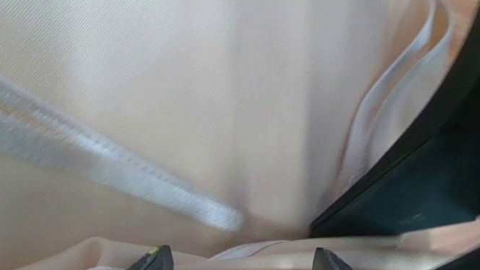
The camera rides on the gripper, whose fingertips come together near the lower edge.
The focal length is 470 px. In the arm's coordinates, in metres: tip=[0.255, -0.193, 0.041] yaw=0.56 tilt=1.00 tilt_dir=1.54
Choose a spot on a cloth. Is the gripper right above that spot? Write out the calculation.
Cloth: pixel (119, 95)
Where the gripper would land: (198, 250)
Error right in the image ~ -0.025 m
Error up in the image ~ 0.052 m
Image right, in the arm's axes = (cos(yaw), sin(yaw)) = (cos(0.56), sin(0.56)) = (0.847, 0.531)
Image up, in the arm's axes = (-sin(yaw), cos(yaw)) = (-0.531, 0.847)
Move = error right * image right + error up * image up = -0.025 * (0.847, 0.531) + 0.052 * (-0.531, 0.847) = (-0.049, 0.031) m
New position = tip + move = (0.255, -0.193) + (-0.049, 0.031) = (0.206, -0.162) m
Distance to move = sqrt((-0.049)**2 + 0.031**2) = 0.058 m
Lined up (within 0.02 m)? 0.058 >= 0.02, so no
